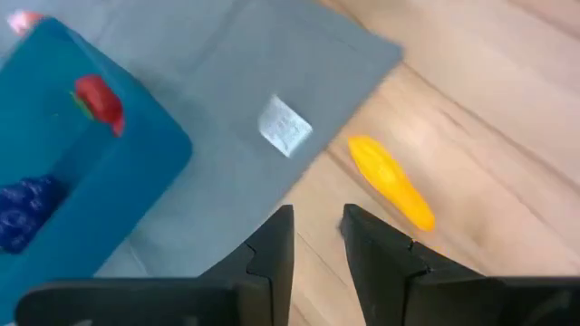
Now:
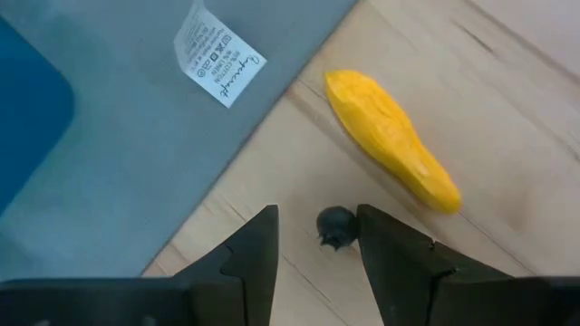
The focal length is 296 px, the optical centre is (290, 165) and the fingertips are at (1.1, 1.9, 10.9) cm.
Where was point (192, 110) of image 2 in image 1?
[265, 157]
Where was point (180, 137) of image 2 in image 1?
[256, 174]
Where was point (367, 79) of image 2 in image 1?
[374, 141]
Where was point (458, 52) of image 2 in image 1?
[439, 127]
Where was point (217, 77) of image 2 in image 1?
[281, 137]
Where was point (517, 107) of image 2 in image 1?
[478, 164]
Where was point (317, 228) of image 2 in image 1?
[342, 236]
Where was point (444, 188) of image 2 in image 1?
[424, 212]
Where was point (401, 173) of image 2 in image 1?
[398, 203]
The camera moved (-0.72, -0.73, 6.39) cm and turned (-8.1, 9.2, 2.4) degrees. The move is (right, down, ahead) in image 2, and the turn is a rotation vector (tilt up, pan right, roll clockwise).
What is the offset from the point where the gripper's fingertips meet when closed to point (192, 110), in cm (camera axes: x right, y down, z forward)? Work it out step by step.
Match in image 1: (265, 157)
Lens distortion: small
Without the rotation = (265, 157) rotated by (8.1, -9.2, -2.4) degrees = (214, 116)
Disparity in x = 214 - 192 = 22 px
Pixels from centre = 214 - 290 = -76 px
Depth = (focal length * move right - pixels from centre * move ahead) / disparity = (296 * (-0.72) - (-76) * 6.39) / 22 = (-213.12 - (-485.64)) / 22 = 272.52 / 22 = 12.4 cm
Right of the camera = (x - centre x) * depth / focal length = (192 - 290) * 12.4 / 296 = -4.1 cm
Down from the camera = (y - centre y) * depth / focal length = (110 - 165) * 12.4 / 296 = -2.3 cm
From the fingertips = (right, down, depth) - fingertips = (-4.1, -2.3, 12.4) - (1.1, 1.9, 10.9) = (-5.2, -4.2, 1.5) cm
Is that point where the fingertips would close? no
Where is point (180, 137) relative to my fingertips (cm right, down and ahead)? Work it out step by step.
Match in image 1: (256, 174)
Lens distortion: small
Without the rotation = (256, 174) rotated by (8.1, -9.2, -2.4) degrees = (206, 134)
Disparity in x = 206 - 180 = 26 px
Pixels from centre = 206 - 290 = -84 px
Depth = (focal length * move right - pixels from centre * move ahead) / disparity = (296 * (-0.72) - (-84) * 6.39) / 26 = (-213.12 - (-536.76)) / 26 = 323.64 / 26 = 12.4 cm
Right of the camera = (x - centre x) * depth / focal length = (180 - 290) * 12.4 / 296 = -4.6 cm
Down from the camera = (y - centre y) * depth / focal length = (137 - 165) * 12.4 / 296 = -1.2 cm
From the fingertips = (right, down, depth) - fingertips = (-4.6, -1.2, 12.4) - (1.1, 1.9, 10.9) = (-5.7, -3.1, 1.5) cm
Is that point where the fingertips would close? no
